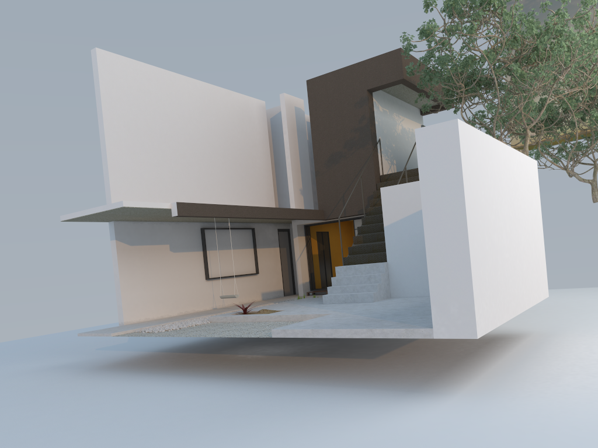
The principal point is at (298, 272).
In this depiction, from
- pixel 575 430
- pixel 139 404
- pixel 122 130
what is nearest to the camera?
pixel 575 430

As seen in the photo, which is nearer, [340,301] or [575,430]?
[575,430]

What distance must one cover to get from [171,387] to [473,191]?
495cm

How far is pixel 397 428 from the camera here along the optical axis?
482 cm

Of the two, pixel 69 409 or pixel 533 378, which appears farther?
pixel 69 409

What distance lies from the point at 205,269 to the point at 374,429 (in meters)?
8.58

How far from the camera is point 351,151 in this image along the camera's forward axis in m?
13.2

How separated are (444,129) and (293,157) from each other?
9.53 meters

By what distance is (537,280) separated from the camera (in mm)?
8252

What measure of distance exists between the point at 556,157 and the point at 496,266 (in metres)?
12.3

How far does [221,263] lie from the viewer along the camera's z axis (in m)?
13.2

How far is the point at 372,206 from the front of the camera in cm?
1240

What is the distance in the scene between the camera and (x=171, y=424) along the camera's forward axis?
5665 mm

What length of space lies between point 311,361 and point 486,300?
342 centimetres

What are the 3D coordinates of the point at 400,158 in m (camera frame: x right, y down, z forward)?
(2.81, -3.14, 14.21)

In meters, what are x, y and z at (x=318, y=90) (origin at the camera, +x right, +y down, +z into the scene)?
(0.52, -4.80, 13.60)

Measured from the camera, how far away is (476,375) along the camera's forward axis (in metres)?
6.50

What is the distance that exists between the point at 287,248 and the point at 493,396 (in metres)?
10.6

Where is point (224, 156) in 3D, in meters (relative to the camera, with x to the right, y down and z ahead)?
(-1.97, -3.07, 13.64)

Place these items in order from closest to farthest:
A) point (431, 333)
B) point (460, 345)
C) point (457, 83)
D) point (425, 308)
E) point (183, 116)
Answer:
1. point (431, 333)
2. point (425, 308)
3. point (460, 345)
4. point (457, 83)
5. point (183, 116)

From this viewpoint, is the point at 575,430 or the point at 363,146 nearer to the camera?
the point at 575,430

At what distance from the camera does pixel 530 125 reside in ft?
35.4

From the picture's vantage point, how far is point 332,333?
21.6ft
